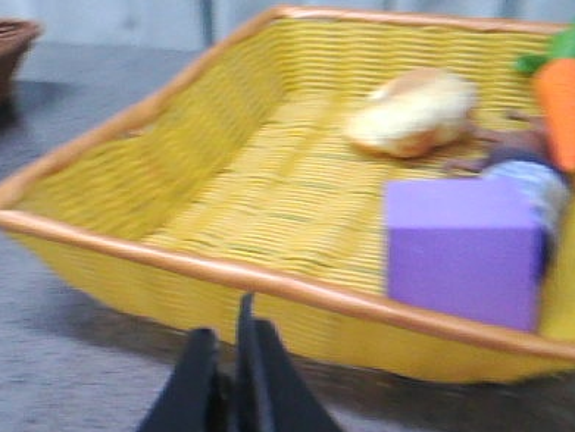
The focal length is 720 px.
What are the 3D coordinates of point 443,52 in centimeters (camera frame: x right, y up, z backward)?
(12.5, 13.3, -59.5)

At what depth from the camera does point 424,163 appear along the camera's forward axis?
51.3cm

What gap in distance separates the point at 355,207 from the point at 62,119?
29.5cm

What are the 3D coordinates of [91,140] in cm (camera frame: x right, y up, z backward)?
(-11.4, 4.4, -41.5)

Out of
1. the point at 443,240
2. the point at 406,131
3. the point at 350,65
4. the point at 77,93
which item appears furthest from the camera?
the point at 77,93

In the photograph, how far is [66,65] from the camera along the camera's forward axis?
2.453ft

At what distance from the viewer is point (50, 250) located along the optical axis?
327 mm

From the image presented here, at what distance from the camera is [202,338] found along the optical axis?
0.352 feet

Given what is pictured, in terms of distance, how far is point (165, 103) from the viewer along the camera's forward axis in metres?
0.48

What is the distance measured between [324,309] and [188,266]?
2.23 inches

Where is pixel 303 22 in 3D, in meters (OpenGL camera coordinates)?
(0.014, 0.165, -0.614)

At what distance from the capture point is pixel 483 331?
0.27 m

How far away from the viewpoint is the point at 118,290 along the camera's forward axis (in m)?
0.34

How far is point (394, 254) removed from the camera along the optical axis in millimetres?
308

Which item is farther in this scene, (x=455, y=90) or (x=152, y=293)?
(x=455, y=90)

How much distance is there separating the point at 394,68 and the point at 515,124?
110 millimetres

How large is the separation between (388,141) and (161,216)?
0.542 feet

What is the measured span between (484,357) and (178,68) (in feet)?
1.76

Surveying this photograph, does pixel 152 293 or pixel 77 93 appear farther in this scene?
pixel 77 93

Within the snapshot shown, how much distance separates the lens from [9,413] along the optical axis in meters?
0.31

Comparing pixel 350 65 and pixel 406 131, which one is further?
pixel 350 65

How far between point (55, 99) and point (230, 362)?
61.2 cm

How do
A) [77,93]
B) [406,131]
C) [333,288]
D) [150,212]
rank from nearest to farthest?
1. [333,288]
2. [150,212]
3. [406,131]
4. [77,93]
